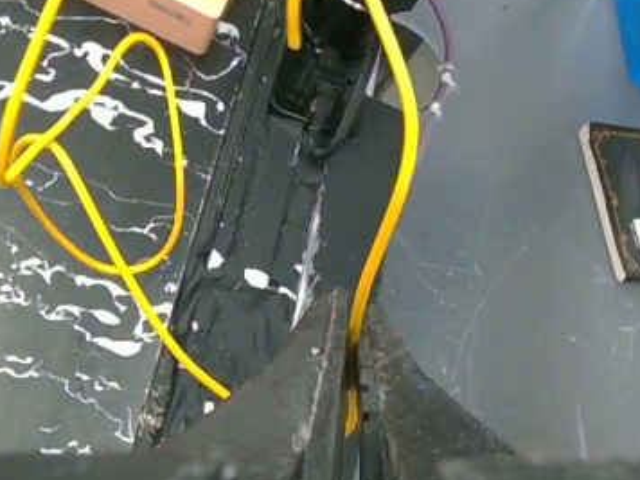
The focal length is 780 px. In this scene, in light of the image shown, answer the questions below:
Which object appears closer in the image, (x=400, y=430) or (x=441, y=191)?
(x=400, y=430)

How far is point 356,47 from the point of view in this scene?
59.7cm

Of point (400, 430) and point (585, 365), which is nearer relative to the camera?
point (400, 430)

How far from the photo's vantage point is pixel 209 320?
19.08 inches

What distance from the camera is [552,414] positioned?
0.545 m

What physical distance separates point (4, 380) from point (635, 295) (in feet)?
1.544

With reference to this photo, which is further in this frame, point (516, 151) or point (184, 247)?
point (516, 151)

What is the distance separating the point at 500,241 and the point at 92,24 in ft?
1.110

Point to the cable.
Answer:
(382, 243)

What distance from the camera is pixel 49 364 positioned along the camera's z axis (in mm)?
438

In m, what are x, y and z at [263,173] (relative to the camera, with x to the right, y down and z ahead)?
(-0.038, -0.047, 0.545)

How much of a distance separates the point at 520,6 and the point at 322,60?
0.833 ft

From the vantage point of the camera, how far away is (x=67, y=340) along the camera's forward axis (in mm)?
447

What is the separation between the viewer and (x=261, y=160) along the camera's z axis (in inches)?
21.61

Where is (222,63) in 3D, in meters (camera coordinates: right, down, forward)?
(-0.071, -0.129, 0.571)

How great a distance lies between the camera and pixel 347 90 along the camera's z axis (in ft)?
1.941

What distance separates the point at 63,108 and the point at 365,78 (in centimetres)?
21.1

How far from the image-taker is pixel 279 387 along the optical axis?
97 millimetres
